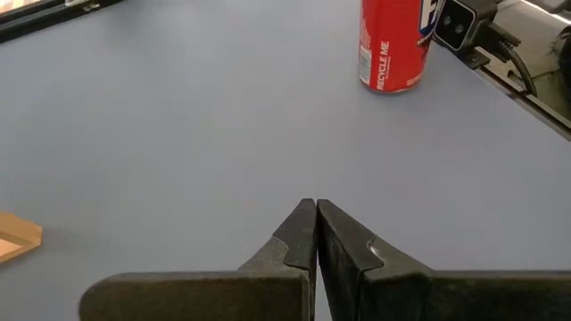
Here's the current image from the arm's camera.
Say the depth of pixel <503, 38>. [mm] Approx. 268 mm
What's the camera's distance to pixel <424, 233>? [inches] Approx. 8.4 in
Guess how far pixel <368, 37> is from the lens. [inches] Approx. 10.2 in
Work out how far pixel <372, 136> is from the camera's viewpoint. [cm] Approx. 27.2 cm
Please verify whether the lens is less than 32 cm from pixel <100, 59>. No
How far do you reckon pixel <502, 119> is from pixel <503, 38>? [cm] Approx. 7.8 cm
